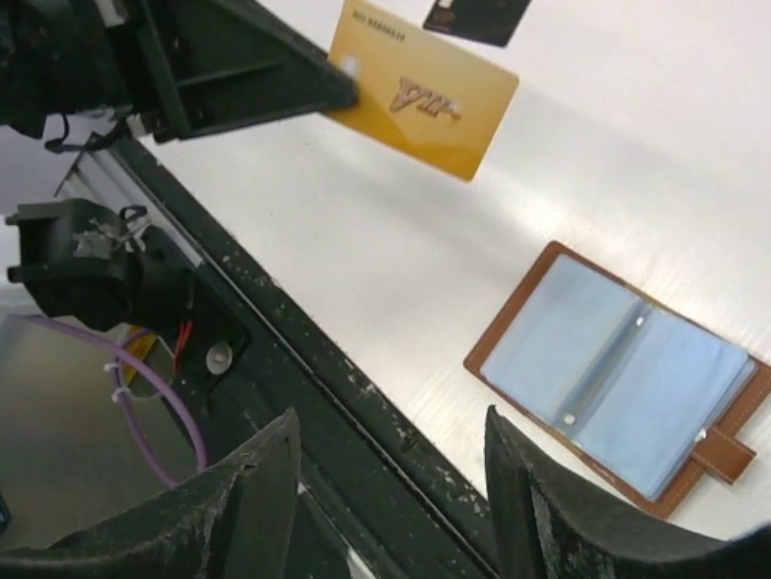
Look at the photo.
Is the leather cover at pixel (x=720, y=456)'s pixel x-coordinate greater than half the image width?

yes

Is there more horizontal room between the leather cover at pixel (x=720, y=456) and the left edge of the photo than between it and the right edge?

yes

